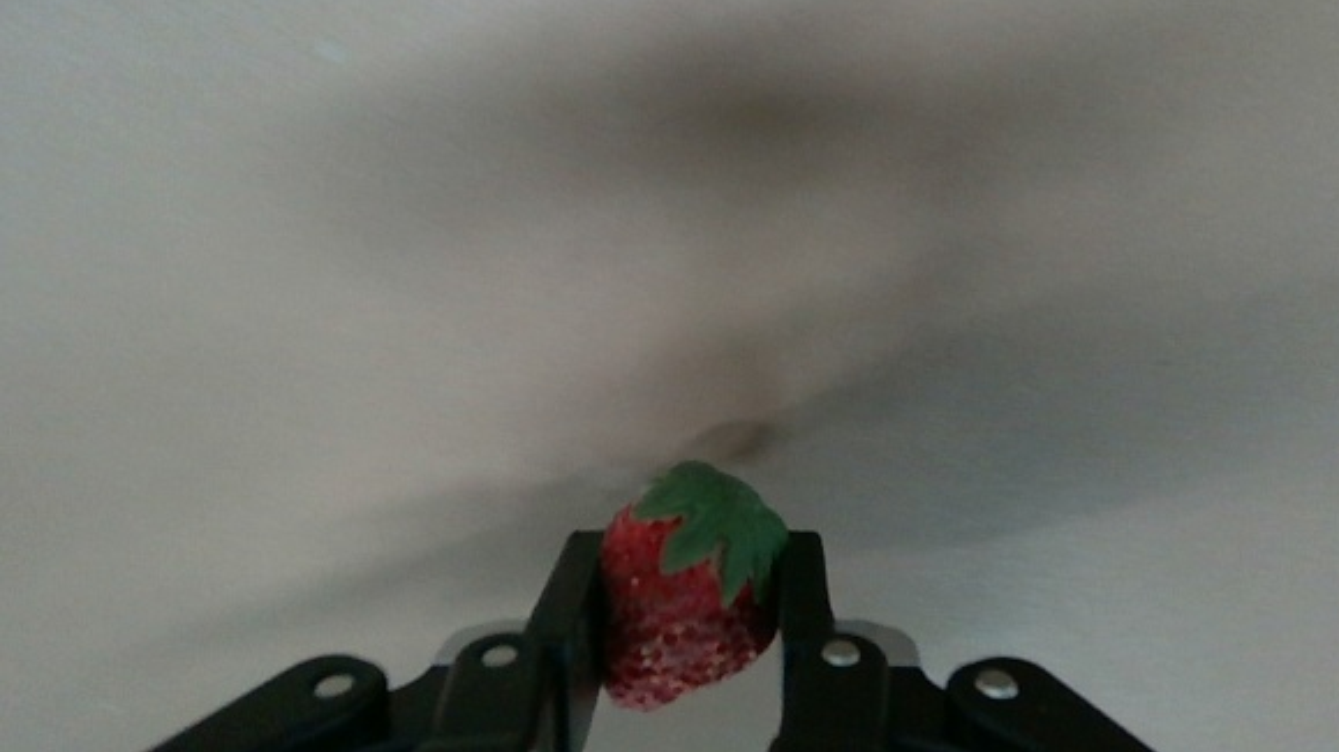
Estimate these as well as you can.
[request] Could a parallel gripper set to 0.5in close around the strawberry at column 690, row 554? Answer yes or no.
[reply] No.
